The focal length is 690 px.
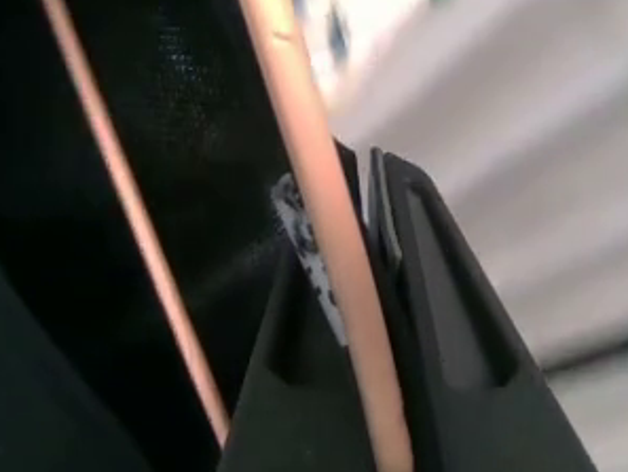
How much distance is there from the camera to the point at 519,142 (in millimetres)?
1103

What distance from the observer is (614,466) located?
1.18 metres

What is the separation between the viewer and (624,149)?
98.5cm

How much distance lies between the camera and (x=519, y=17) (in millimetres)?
1008

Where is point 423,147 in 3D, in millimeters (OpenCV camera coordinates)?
(195, -160, 1214)

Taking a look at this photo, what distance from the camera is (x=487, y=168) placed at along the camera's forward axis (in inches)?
45.62

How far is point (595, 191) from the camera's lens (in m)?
1.04

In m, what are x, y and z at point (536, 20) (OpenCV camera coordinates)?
(0.328, -0.320, 0.995)

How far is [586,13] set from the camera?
3.100 ft

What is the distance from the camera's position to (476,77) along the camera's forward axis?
1097mm

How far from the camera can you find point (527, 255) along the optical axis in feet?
3.81
